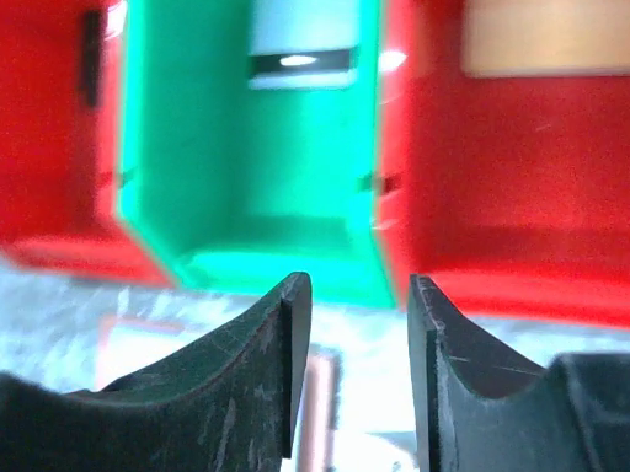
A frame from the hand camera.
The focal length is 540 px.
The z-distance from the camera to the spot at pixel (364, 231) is 20.4cm.
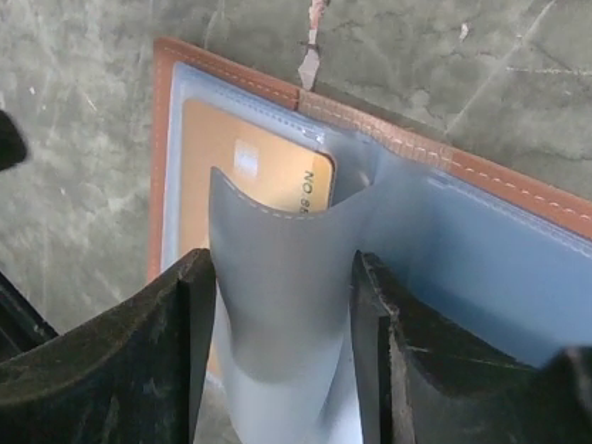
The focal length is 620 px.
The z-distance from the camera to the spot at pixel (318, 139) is 14.3cm.
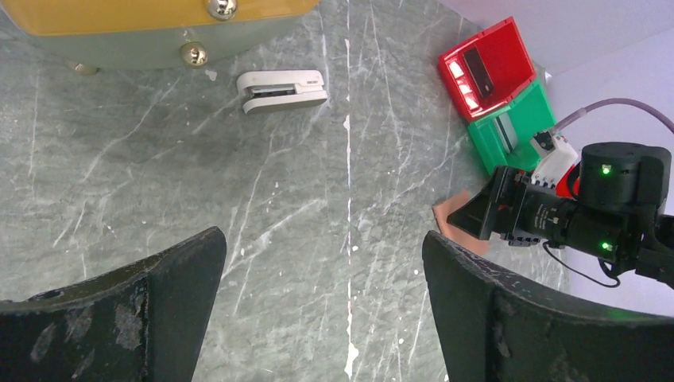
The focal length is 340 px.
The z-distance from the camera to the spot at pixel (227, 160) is 36.0cm.
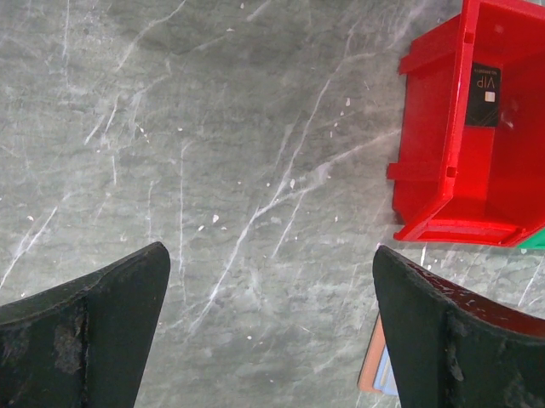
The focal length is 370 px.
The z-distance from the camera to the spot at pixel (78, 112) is 25.9cm.
